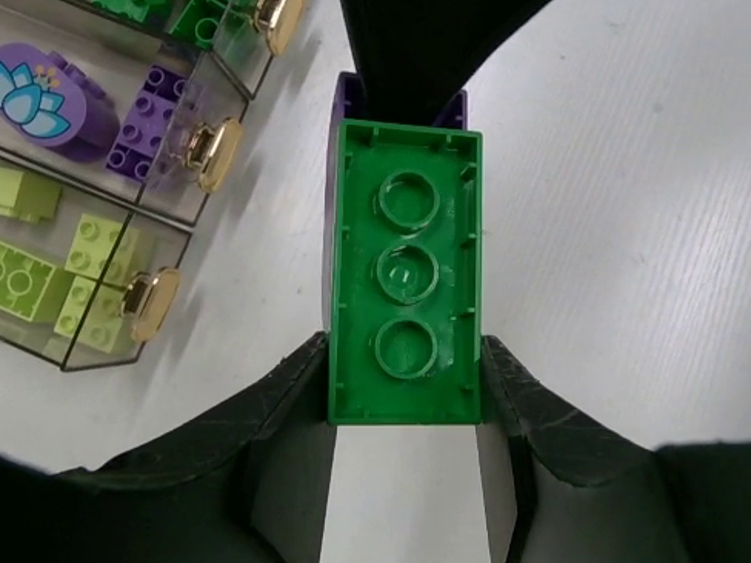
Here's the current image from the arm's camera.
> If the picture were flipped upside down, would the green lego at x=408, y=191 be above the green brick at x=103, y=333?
No.
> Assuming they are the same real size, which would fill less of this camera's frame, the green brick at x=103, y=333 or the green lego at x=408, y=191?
The green brick.
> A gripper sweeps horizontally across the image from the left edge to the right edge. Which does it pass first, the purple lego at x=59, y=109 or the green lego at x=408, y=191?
The purple lego.
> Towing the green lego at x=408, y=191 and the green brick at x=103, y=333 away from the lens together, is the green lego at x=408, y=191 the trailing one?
Yes.
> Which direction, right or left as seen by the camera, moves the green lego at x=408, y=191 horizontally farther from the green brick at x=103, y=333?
Right.
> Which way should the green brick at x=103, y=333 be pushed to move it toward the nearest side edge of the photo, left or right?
Left.
